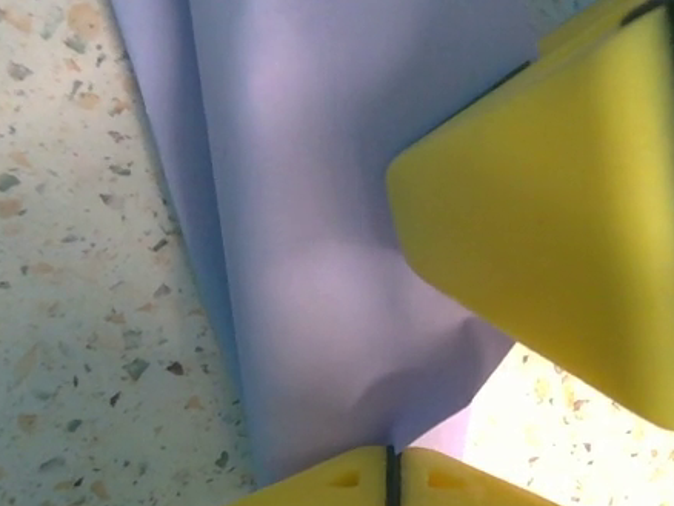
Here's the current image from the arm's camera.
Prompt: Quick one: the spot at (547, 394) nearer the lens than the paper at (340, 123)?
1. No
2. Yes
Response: 1

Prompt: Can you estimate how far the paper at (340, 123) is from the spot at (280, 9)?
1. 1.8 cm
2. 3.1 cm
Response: 1

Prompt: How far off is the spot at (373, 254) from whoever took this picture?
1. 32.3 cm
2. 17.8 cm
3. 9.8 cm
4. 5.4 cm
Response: 3

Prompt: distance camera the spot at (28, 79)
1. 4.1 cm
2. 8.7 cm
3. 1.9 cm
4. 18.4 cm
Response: 2

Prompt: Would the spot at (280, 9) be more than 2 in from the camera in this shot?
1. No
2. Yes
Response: 2

